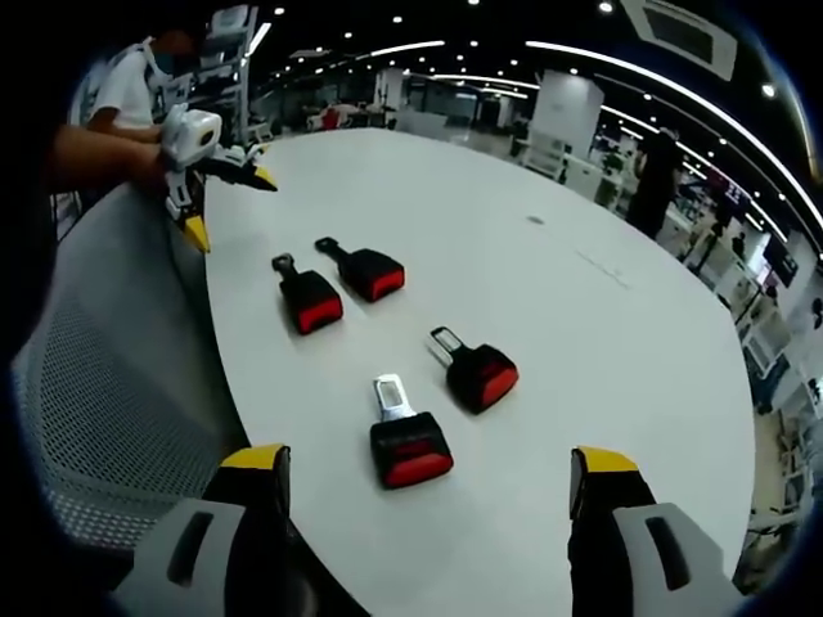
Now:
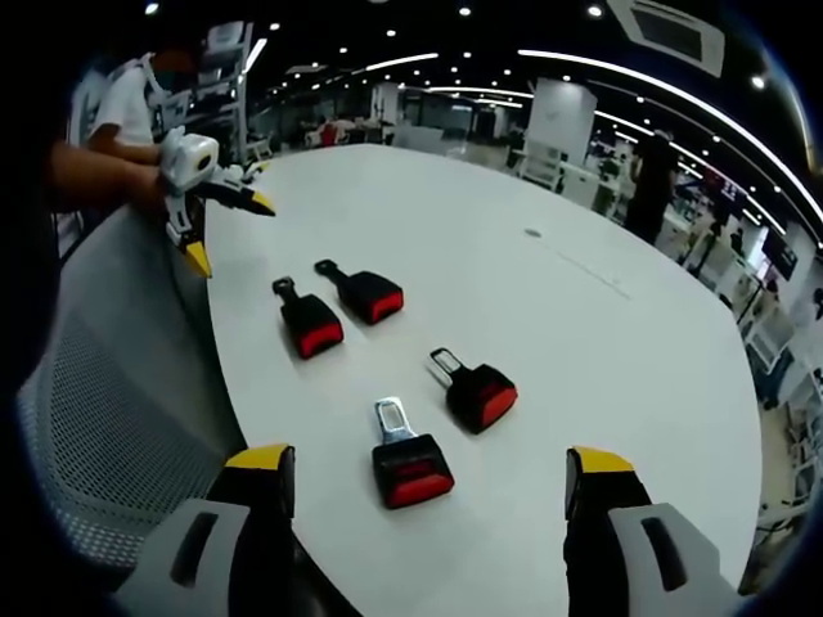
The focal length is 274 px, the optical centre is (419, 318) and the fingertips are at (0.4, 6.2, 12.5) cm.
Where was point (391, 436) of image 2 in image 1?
[389, 414]
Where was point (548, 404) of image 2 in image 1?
[548, 388]
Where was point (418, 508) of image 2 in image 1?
[416, 489]
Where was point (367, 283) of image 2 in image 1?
[368, 260]
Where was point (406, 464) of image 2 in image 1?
[404, 443]
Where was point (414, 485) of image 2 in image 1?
[412, 464]
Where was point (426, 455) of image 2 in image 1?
[424, 434]
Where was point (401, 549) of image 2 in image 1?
[397, 531]
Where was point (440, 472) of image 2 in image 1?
[439, 451]
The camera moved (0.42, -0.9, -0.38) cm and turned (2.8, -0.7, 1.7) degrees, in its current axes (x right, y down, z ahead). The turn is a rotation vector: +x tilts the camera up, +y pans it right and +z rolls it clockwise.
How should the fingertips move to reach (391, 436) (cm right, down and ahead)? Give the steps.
In image 1: (389, 414)
Lens distortion: small
Corrected for the turn = (389, 414) rotated by (-2.8, 0.7, -1.7) degrees = (395, 430)
Shift in y = 430 - 436 = -6 px, too small to triangulate
Depth by eye: about 20.6 cm
Right of the camera: about -2.3 cm
Down from the camera: about 9.6 cm
Offset = (right, down, depth) - fingertips = (-2.3, 9.6, 20.6) - (0.4, 6.2, 12.5) = (-2.7, 3.4, 8.1) cm
Is that point where the fingertips would close? no
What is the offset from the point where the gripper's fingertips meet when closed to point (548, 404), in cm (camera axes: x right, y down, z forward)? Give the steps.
In image 1: (548, 388)
Lens distortion: too large to triangulate
Depth by eye: about 24.6 cm
Right of the camera: about 13.0 cm
Down from the camera: about 8.7 cm
Offset = (right, down, depth) - fingertips = (13.0, 8.7, 24.6) - (0.4, 6.2, 12.5) = (12.6, 2.5, 12.1) cm
Is that point where the fingertips would close? no
